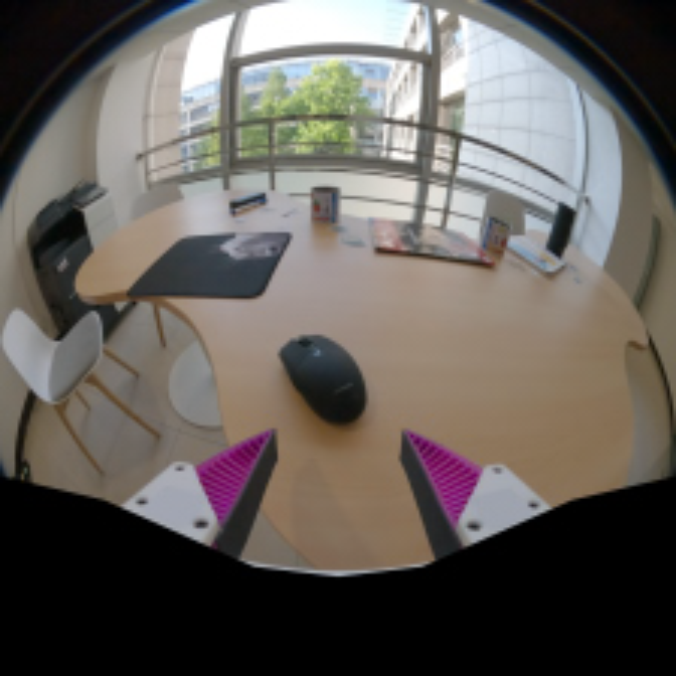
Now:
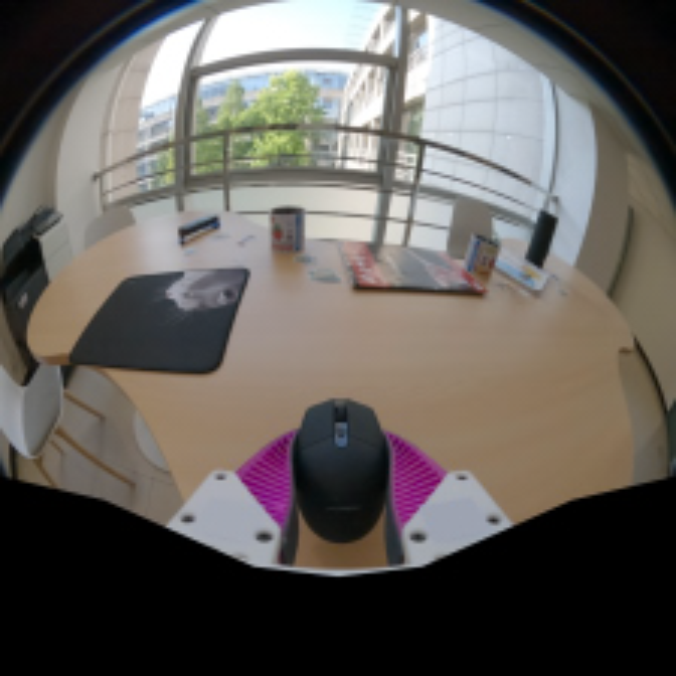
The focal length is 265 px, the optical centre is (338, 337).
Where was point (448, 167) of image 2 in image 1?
[483, 161]
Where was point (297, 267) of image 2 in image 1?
[332, 234]
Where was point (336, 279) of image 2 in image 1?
[363, 244]
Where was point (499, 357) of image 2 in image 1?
[495, 312]
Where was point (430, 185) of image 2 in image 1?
[466, 178]
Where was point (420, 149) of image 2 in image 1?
[457, 142]
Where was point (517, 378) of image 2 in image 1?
[509, 330]
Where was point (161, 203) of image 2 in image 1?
[208, 182]
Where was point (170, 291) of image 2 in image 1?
[223, 246]
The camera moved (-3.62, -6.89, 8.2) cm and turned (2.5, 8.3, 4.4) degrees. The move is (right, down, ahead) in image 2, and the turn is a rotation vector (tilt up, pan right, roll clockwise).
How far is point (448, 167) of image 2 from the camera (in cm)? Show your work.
In image 1: (483, 161)
Lens distortion: too large to triangulate
Depth by eye ≈ 147.8 cm
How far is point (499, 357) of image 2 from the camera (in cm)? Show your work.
In image 1: (495, 312)
Lens distortion: too large to triangulate
Depth by eye ≈ 32.9 cm
